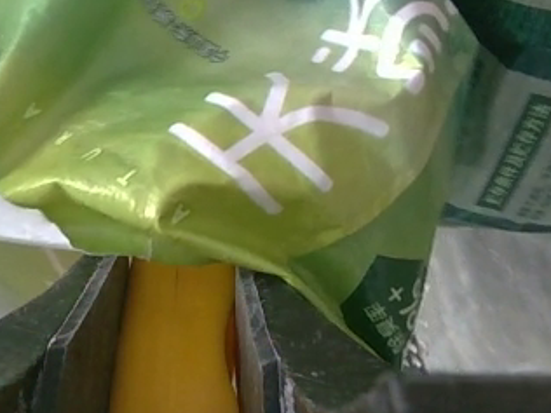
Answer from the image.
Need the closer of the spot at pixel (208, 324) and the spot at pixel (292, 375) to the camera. the spot at pixel (292, 375)
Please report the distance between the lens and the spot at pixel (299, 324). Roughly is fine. ~94 mm
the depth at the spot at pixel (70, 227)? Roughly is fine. ~118 mm
